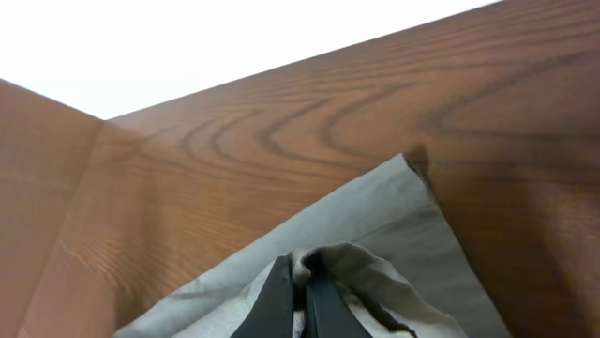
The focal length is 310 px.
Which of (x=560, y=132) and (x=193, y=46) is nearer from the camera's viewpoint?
(x=560, y=132)

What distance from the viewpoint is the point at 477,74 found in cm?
24.1

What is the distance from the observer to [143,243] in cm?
49.1

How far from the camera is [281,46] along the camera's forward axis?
0.37 m

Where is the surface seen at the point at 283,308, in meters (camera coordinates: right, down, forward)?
(-0.003, 0.029, 0.063)

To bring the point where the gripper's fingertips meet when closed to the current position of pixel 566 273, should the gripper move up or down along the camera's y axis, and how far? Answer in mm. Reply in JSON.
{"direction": "down", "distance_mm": 26}

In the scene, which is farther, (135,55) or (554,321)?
(135,55)

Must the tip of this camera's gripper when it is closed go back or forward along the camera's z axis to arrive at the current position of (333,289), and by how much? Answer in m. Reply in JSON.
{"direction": "back", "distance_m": 0.025}

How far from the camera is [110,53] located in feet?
1.59

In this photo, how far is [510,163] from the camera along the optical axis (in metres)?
0.21

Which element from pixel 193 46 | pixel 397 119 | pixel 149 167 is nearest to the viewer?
pixel 397 119

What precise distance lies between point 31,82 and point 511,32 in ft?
3.01

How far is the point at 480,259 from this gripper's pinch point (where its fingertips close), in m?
0.16

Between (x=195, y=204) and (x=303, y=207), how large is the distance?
197mm

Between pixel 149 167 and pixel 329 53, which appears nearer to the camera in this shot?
pixel 329 53

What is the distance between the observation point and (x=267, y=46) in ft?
1.24

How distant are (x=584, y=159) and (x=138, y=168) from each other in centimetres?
64.8

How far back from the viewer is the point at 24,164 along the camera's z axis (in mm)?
752

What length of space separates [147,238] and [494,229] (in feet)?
1.57

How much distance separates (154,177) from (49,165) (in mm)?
463

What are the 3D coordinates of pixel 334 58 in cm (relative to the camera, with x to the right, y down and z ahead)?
(4.3, -12.6, 35.1)

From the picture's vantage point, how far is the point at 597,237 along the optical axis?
17.0 cm

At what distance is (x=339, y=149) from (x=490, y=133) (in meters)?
0.13

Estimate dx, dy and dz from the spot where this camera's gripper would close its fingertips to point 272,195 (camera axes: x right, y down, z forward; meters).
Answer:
(-0.028, -0.003, 0.248)

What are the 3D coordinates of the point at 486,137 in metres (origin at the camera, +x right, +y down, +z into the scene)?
(0.139, -0.022, 0.222)

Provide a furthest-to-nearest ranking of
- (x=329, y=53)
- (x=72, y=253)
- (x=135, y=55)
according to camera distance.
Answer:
(x=72, y=253)
(x=135, y=55)
(x=329, y=53)

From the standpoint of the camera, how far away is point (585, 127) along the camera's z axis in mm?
188
